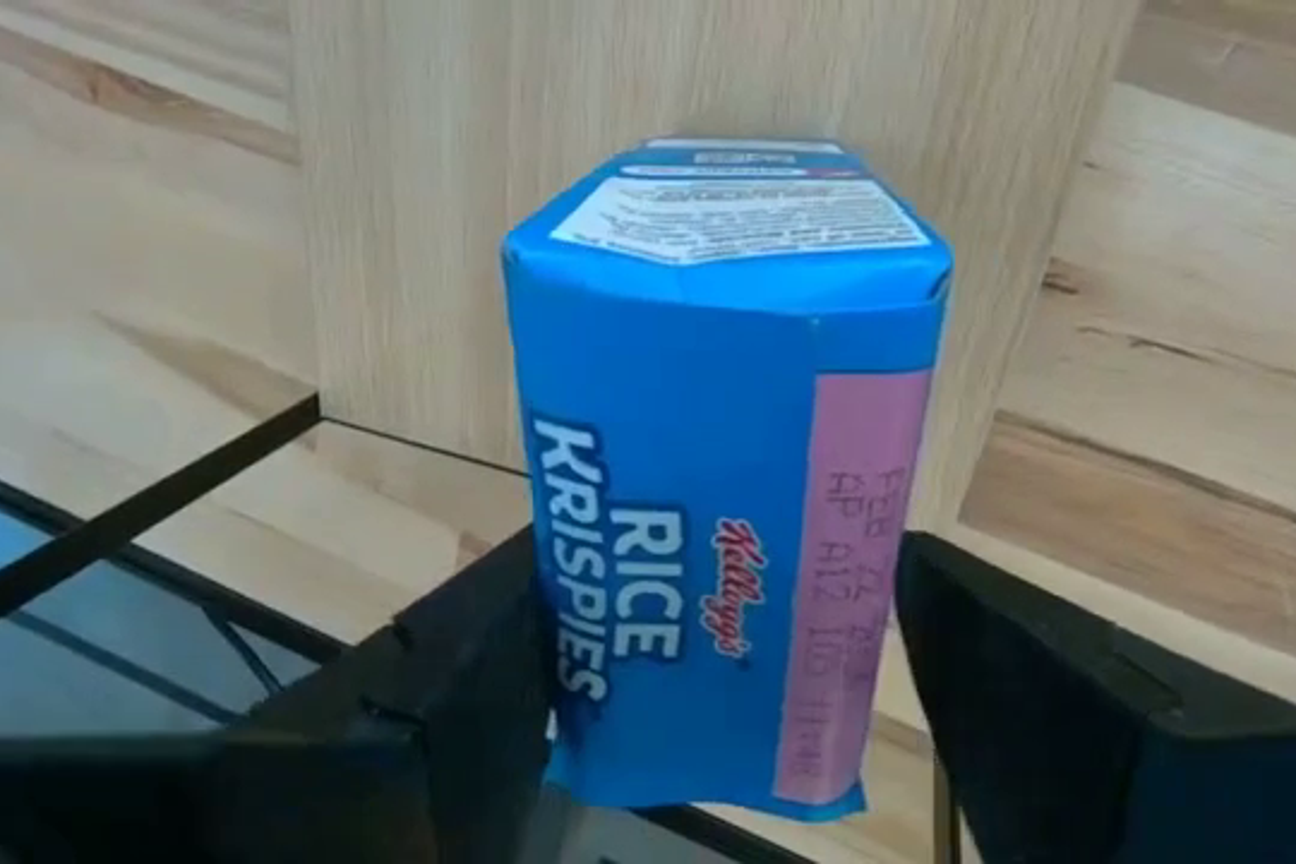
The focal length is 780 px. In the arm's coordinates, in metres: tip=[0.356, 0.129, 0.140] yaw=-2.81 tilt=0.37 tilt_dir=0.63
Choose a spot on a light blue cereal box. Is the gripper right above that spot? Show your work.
Light blue cereal box: at (709, 553)
Where the gripper would land: (738, 564)
Offset right in the picture ≈ 0.003 m
Offset up in the picture ≈ 0.017 m
Picture right, in the arm's axes = (cos(yaw), sin(yaw)) = (cos(-2.81), sin(-2.81)) = (-0.946, -0.326)
Picture up, in the arm's axes = (-sin(yaw), cos(yaw)) = (0.326, -0.946)
Move = offset right · picture right + offset up · picture up = 0.003 · (-0.946, -0.326) + 0.017 · (0.326, -0.946) = (0.003, -0.017) m
Goal = tip + move = (0.356, 0.129) + (0.003, -0.017) = (0.359, 0.112) m
Length of the move = √(0.003² + (-0.017)²) = 0.017 m
Lined up (within 0.02 m)? 0.017 < 0.02, so yes
